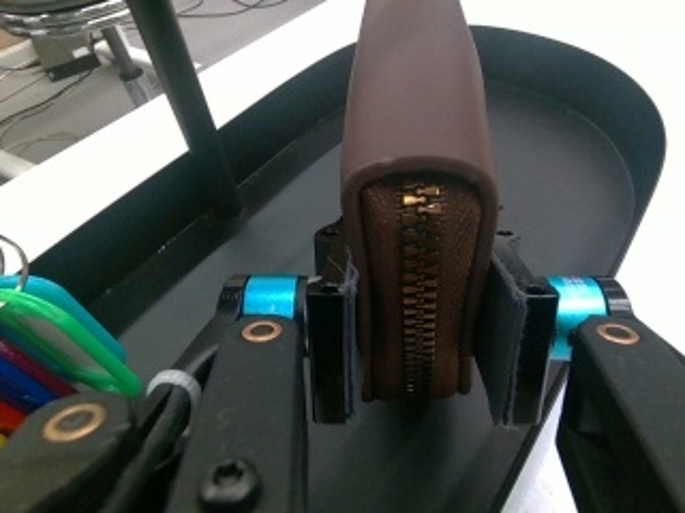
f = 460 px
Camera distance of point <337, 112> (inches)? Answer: 9.3
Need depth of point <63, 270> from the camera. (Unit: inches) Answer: 6.2
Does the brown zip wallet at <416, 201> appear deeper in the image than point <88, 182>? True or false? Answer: false
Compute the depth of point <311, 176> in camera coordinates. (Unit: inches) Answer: 8.3
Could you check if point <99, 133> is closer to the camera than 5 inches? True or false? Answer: false
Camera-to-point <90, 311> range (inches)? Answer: 6.7
